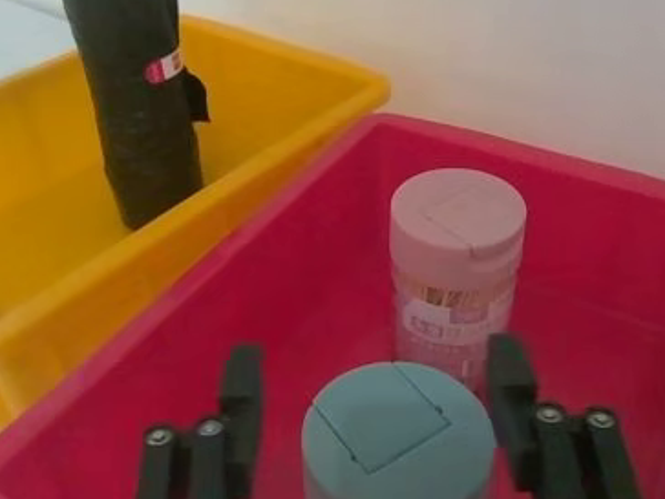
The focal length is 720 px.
Q1. Is it the case that pixel x=214, y=145 lies farther from the camera than pixel x=406, y=485? Write 1 for yes and 0 for no.
A1. 1

Q2. Estimate the true distance between pixel x=424, y=114 and pixel x=214, y=145. In inches, please. Just the number.
A2. 5.2

Q3. How much distance separates the camera from pixel x=576, y=244? In inches, please. Just the number.
A3. 12.3

Q4. From where this photo was taken, how far away is pixel x=198, y=97? In inches, please. Just the number.
A4. 14.0

